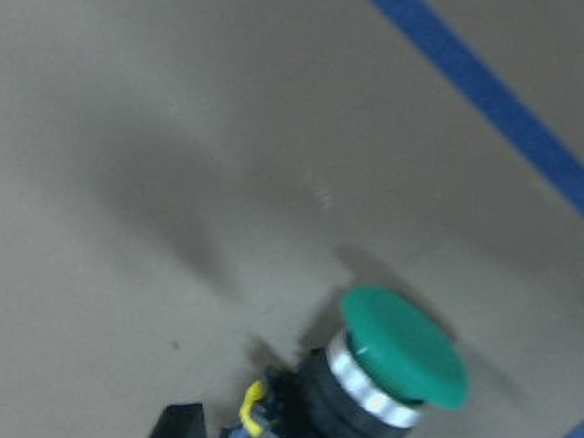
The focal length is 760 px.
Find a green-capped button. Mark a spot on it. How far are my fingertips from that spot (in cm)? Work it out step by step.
Where the fingertips would meet: pixel (430, 417), depth ≈ 16.0 cm
Green-capped button: pixel (397, 345), depth ≈ 18.4 cm
Ahead = object depth - fingertip depth = 18.4 - 16.0 = 2.4 cm
Right of the fingertips ≈ -0.6 cm
Down from the fingertips ≈ -0.9 cm
Total distance = √(ahead² + right² + down²) = √(2.4² + (-0.6)² + (-0.9)²) = 2.6 cm
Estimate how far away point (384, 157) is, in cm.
20.1
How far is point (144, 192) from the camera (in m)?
0.201
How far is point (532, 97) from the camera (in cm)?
19.9
